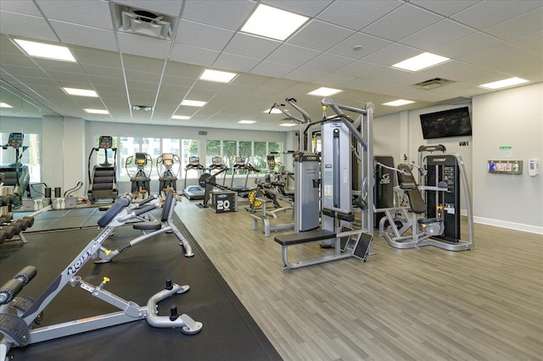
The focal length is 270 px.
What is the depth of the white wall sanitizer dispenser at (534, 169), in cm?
504.3
